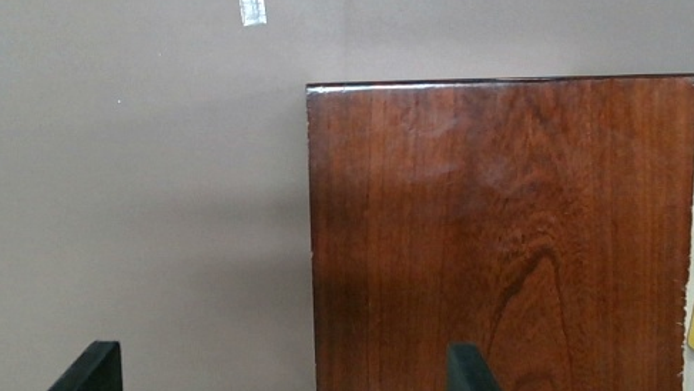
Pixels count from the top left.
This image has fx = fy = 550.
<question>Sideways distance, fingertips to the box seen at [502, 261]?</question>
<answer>0.131 m right.</answer>
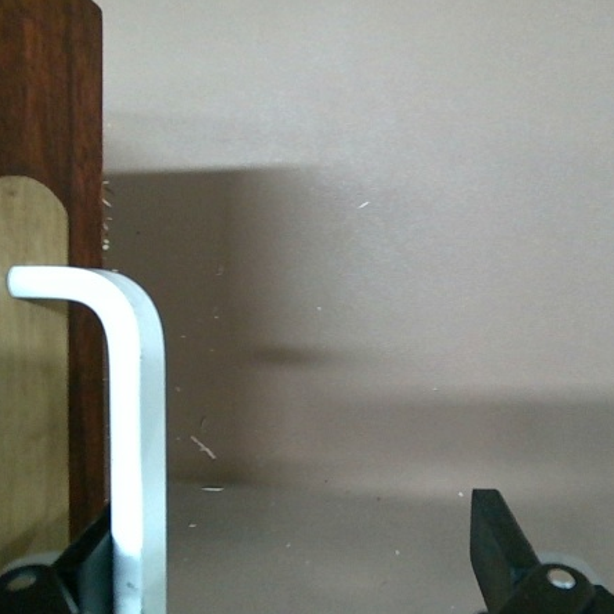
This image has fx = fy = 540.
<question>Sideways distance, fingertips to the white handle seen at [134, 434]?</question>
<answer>0.037 m left.</answer>
